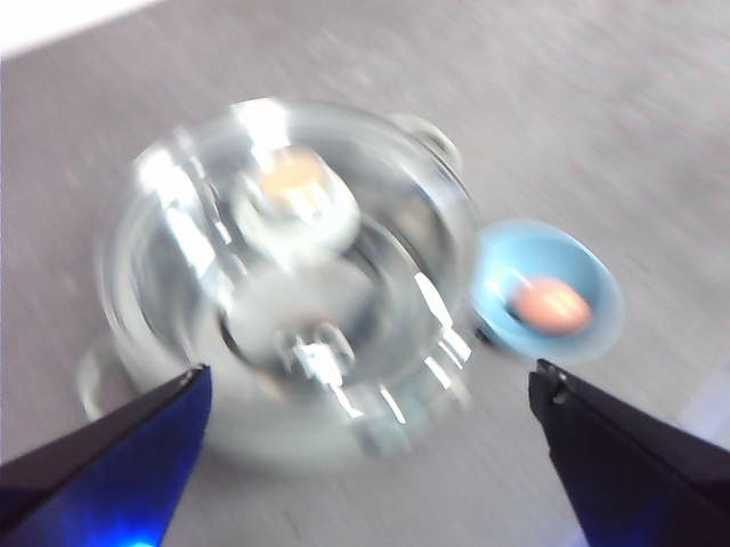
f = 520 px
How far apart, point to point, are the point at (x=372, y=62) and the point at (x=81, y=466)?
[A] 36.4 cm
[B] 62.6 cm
B
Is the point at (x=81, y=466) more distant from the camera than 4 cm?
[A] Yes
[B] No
A
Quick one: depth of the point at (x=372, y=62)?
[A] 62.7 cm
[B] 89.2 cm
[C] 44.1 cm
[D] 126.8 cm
A
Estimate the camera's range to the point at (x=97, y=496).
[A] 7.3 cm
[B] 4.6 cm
A
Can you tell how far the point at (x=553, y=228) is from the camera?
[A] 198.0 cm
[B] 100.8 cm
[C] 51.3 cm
C
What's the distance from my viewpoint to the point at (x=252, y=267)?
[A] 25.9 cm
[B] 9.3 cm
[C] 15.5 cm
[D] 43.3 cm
D
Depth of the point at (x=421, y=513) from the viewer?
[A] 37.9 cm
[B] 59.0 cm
A
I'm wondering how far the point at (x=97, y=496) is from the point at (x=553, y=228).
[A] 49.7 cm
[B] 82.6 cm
A
